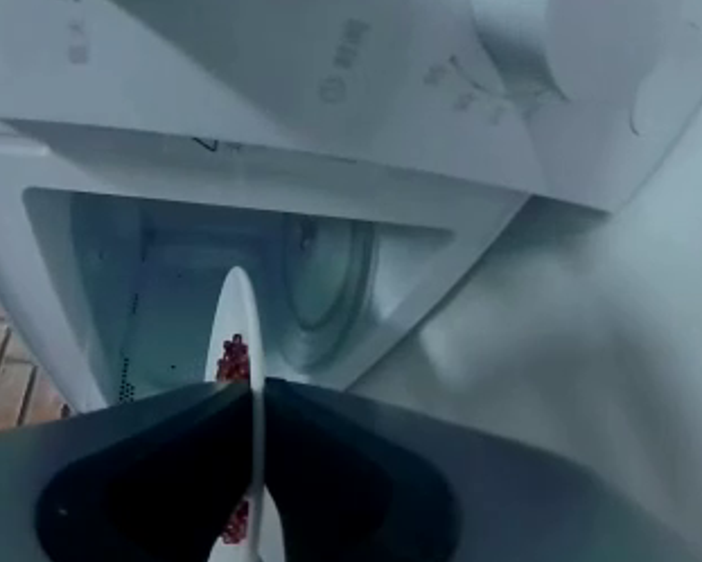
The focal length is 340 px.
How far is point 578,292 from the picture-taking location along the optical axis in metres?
0.144

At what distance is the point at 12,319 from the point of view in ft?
0.417

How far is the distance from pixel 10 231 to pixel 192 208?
0.343m

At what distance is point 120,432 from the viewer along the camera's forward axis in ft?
0.196

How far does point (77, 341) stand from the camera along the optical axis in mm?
163

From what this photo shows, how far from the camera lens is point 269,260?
1.406 feet

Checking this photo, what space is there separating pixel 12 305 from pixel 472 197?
224mm

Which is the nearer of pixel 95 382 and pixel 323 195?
pixel 323 195

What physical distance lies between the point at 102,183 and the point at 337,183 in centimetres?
7.8

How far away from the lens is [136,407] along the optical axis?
7.3 cm

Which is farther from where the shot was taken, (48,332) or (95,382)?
(95,382)

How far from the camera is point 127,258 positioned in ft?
1.114

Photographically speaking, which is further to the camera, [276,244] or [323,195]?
[276,244]

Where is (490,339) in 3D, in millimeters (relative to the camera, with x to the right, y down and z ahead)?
(76, 32, 188)

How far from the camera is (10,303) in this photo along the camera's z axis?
0.118 meters

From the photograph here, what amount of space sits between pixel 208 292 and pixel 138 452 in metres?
0.387

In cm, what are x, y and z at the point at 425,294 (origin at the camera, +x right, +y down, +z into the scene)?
(4.4, 0.8, 20.8)

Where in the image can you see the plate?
(233, 380)
